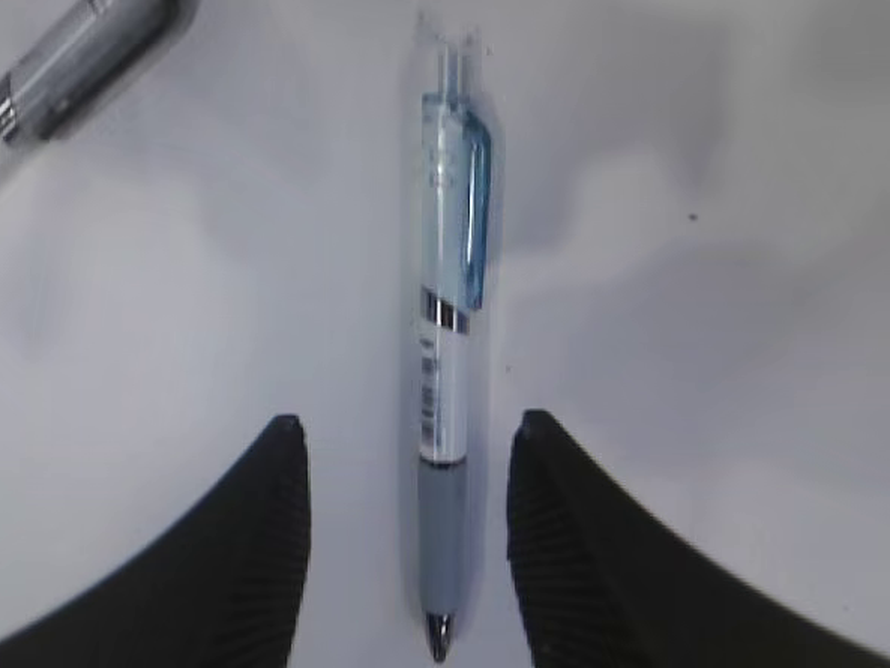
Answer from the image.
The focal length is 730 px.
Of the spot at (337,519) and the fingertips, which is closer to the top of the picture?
the fingertips

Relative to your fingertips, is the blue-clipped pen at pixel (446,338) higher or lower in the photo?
higher

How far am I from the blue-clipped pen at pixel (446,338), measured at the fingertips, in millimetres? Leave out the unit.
55

